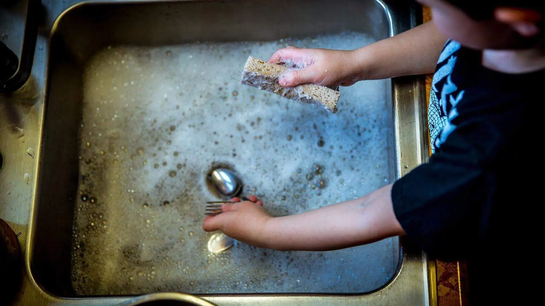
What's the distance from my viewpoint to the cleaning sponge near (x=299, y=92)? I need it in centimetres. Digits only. 50.6
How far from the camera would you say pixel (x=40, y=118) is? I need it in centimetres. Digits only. 54.4
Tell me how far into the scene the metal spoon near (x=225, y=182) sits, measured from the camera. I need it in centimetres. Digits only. 58.3
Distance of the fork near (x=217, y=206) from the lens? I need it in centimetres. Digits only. 56.9
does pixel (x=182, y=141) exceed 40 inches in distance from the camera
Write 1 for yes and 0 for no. 0
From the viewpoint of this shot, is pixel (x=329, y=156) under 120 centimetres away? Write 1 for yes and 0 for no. 1
